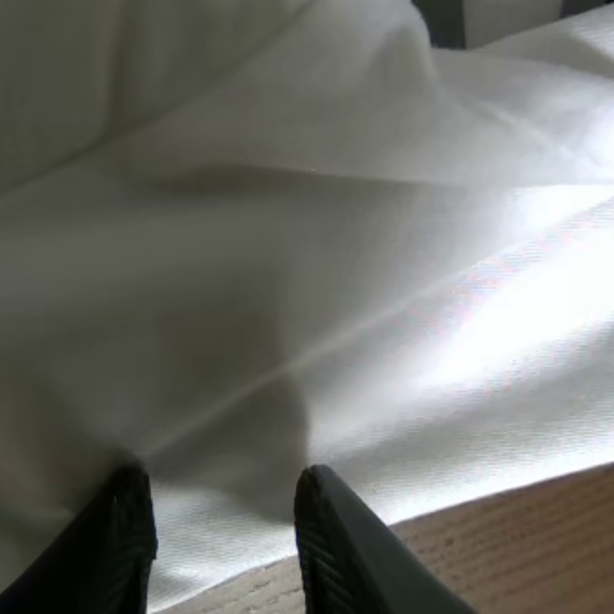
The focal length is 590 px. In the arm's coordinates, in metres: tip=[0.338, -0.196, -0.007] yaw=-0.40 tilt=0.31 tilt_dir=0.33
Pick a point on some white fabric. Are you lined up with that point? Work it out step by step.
White fabric: pixel (84, 211)
Spot straight below the gripper: (217, 493)
Gap right in the picture: about -0.019 m
Gap up in the picture: about 0.046 m
Picture right, in the arm's axes = (cos(yaw), sin(yaw)) = (cos(-0.40), sin(-0.40)) = (0.921, -0.389)
Picture up, in the arm's axes = (-sin(yaw), cos(yaw)) = (0.389, 0.921)
Move = gap right * picture right + gap up * picture up = -0.019 * (0.921, -0.389) + 0.046 * (0.389, 0.921) = (0.000, 0.050) m
New position = tip + move = (0.338, -0.196) + (0.000, 0.050) = (0.338, -0.146) m
Distance to move = sqrt(0.000^2 + 0.050^2) = 0.050 m
Lined up (within 0.02 m)? 0.050 >= 0.02, so no
